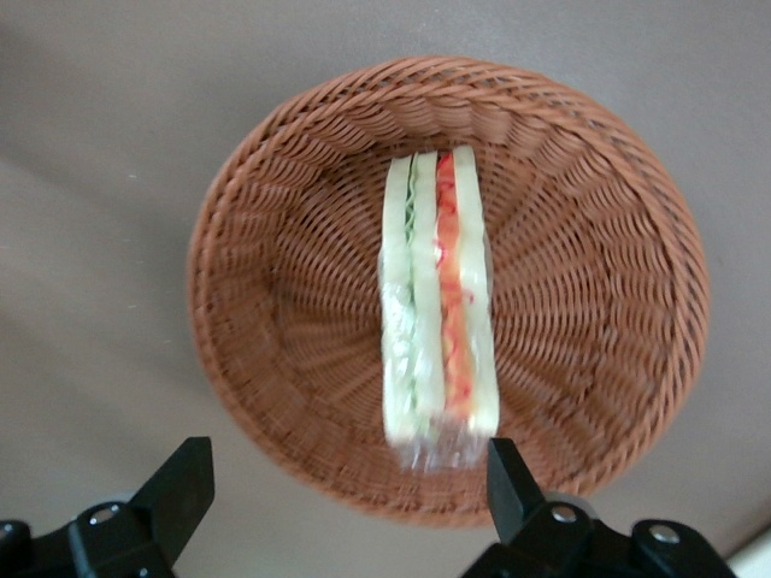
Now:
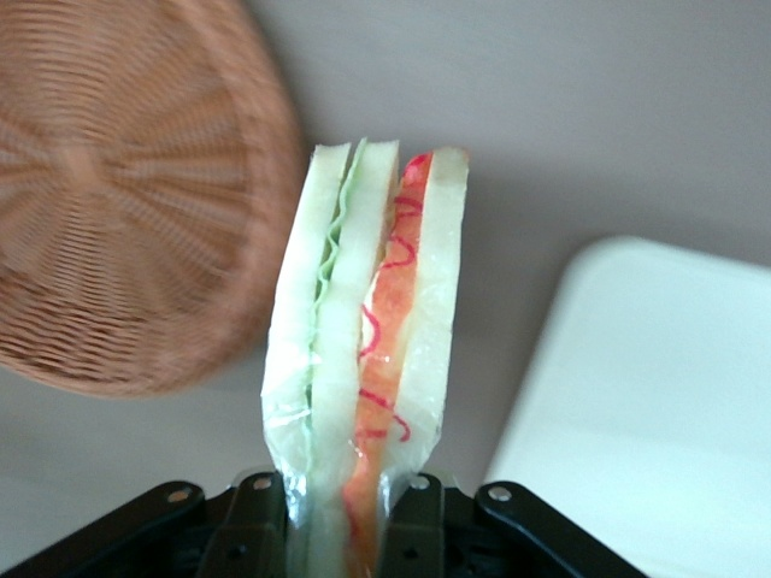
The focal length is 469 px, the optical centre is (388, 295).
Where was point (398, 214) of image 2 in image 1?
moved
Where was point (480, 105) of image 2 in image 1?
out of view
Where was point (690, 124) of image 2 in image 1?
out of view
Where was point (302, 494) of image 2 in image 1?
moved
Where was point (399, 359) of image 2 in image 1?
moved
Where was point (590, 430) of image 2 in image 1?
out of view
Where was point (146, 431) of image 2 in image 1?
[332, 511]
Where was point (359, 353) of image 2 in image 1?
moved
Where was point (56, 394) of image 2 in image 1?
[257, 460]
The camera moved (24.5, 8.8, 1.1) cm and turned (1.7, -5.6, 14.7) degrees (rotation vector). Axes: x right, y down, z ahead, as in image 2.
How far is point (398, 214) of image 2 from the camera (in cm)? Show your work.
In image 1: it moved, so can't triangulate
Depth ~ 12.6 cm
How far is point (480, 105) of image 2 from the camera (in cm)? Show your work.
In image 1: out of view, so can't triangulate
Depth ~ 26.2 cm
